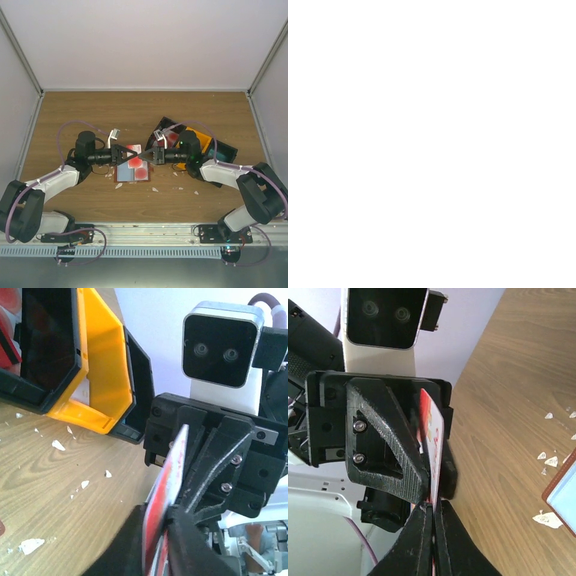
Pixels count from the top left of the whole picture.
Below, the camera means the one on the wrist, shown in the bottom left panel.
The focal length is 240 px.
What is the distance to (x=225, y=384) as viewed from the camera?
14.6 cm

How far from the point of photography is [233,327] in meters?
0.12

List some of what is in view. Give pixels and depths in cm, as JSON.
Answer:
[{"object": "orange bin", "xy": [105, 366], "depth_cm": 37.8}, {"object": "red-and-white credit card", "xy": [165, 492], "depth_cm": 8.0}]

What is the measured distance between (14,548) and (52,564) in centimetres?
5.5

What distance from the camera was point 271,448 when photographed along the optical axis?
6.06 inches

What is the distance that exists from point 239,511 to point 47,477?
215 millimetres

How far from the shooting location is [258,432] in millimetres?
155

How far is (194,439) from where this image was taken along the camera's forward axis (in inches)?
5.16

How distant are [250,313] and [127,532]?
124 millimetres

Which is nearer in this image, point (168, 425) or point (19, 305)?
point (168, 425)

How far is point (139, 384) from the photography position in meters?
0.49

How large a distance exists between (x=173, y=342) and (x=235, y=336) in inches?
22.44

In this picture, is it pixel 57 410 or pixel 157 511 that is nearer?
pixel 157 511

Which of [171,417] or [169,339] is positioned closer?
[171,417]

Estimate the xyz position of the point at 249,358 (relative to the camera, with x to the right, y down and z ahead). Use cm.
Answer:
(5.9, -4.1, 12.9)

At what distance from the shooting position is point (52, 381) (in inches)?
9.86

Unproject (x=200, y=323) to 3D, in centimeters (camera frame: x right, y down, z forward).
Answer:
(3.1, -6.0, 12.9)

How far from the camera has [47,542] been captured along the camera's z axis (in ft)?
0.85
